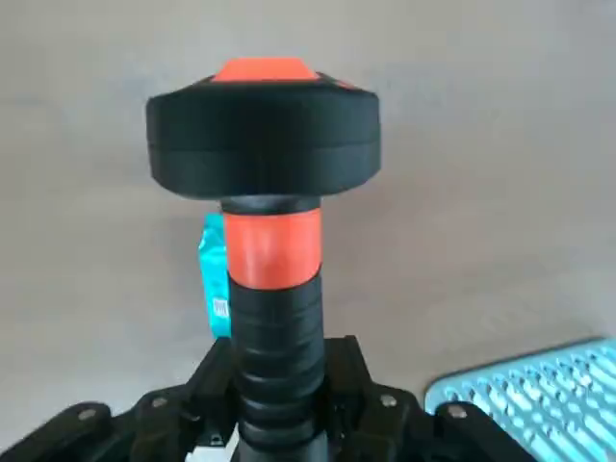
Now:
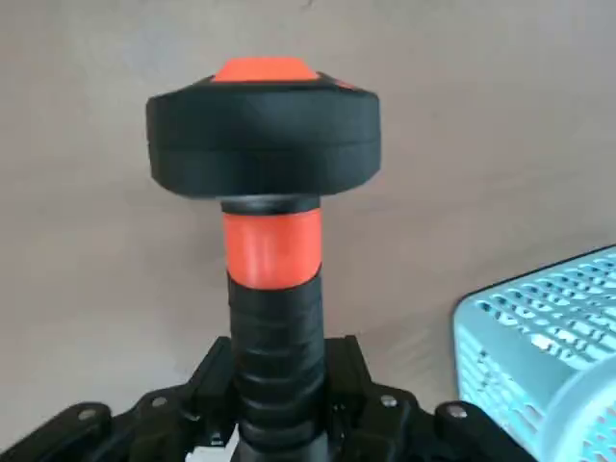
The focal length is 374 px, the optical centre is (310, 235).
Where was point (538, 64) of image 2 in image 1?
[520, 172]
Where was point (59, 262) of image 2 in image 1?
[58, 334]
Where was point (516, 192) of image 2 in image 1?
[493, 286]
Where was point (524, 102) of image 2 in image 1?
[504, 206]
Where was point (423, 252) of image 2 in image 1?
[396, 338]
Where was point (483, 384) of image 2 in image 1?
out of view
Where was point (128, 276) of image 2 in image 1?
[118, 348]
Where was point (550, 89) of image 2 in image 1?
[532, 195]
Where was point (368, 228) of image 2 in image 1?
[342, 315]
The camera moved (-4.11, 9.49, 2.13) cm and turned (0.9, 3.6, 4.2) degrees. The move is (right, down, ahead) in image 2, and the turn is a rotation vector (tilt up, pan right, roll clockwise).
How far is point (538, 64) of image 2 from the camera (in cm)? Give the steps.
In image 1: (520, 172)
Lens distortion: small
With the camera's turn undone = (520, 172) rotated by (-0.9, -3.6, -4.2) degrees = (485, 166)
Parallax in y = 166 − 64 = 102 px
Pixels from centre = 166 − 235 = -69 px
Depth = (focal length × move down − pixels from centre × move ahead) ÷ parallax = (374 × 9.49 − (-69) × 2.13) ÷ 102 = (3549.26 − (-146.97)) ÷ 102 = 3696.23 ÷ 102 = 36.2 cm
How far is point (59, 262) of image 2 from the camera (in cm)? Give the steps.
In image 1: (58, 334)
Lens distortion: small
With the camera's turn undone = (58, 334) rotated by (-0.9, -3.6, -4.2) degrees = (30, 365)
Parallax in y = 365 − 262 = 103 px
Pixels from centre = 365 − 235 = 130 px
Depth = (focal length × move down − pixels from centre × move ahead) ÷ parallax = (374 × 9.49 − 130 × 2.13) ÷ 103 = (3549.26 − 276.9) ÷ 103 = 3272.36 ÷ 103 = 31.8 cm
